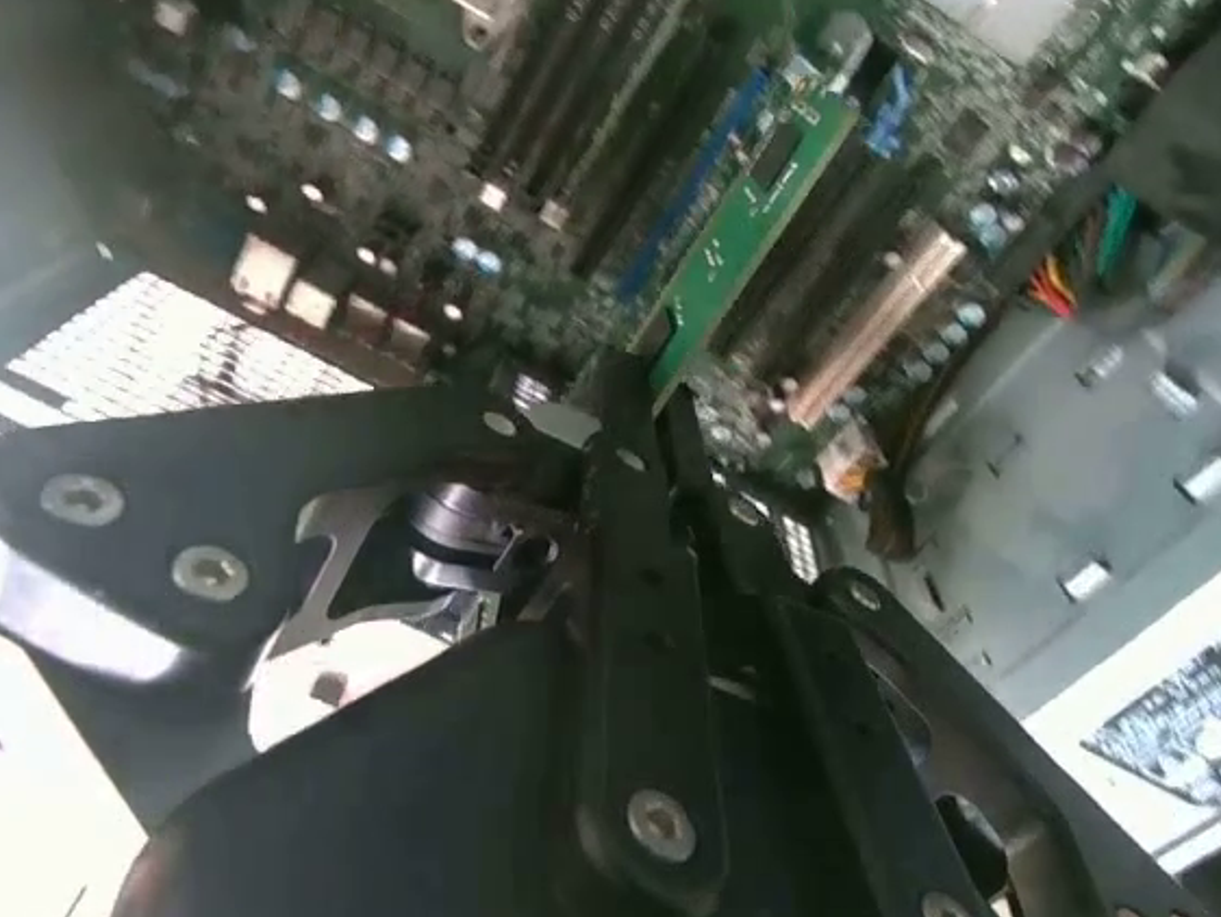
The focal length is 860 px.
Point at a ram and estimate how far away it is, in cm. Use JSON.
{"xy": [757, 220], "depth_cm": 14.9}
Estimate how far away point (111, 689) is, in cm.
7.1
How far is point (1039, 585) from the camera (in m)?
0.244
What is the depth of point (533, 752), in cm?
7.5
